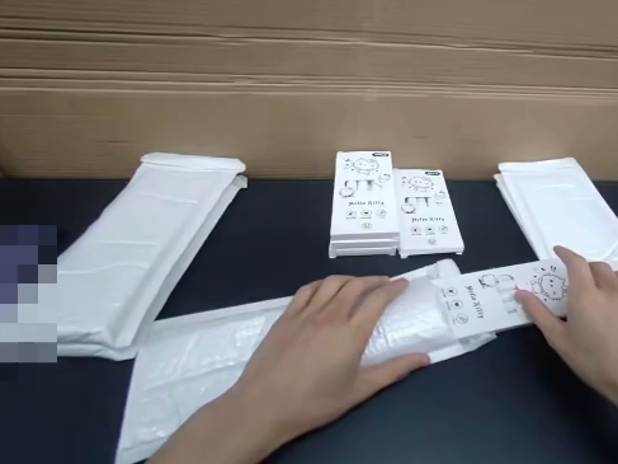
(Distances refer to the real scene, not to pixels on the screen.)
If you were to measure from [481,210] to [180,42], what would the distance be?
0.428 m

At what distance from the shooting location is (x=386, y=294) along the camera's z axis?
329 mm

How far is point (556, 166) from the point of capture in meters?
0.428

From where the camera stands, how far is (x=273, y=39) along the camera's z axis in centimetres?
35.8

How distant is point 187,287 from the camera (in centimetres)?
43.1

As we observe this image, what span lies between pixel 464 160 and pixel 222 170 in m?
0.292

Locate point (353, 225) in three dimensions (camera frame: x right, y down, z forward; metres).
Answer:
(0.042, -0.008, 0.400)

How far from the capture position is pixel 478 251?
49.1cm

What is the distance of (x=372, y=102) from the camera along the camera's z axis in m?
0.409

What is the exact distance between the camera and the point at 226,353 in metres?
0.374

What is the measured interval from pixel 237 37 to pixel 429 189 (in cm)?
29.6

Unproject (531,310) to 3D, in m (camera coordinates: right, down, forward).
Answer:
(0.182, 0.090, 0.325)

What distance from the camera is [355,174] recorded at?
0.448 meters

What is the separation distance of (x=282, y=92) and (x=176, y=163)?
0.526 ft

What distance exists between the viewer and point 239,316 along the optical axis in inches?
15.26

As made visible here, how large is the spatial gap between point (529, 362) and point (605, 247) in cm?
16.5

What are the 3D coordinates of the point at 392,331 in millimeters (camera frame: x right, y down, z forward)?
(68, 101, 345)
